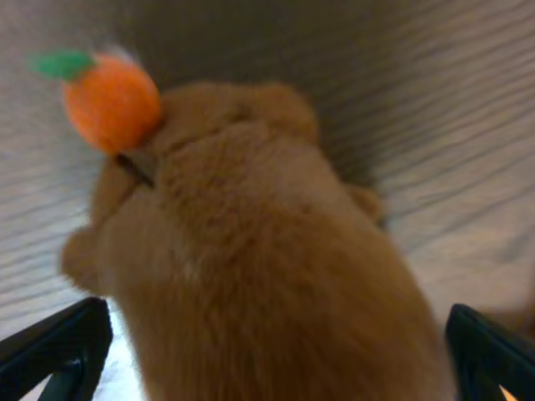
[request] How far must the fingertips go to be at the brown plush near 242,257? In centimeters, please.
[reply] 3 cm.
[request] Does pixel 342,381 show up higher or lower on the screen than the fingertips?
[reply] Lower.
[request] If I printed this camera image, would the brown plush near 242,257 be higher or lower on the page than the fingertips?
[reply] Higher.
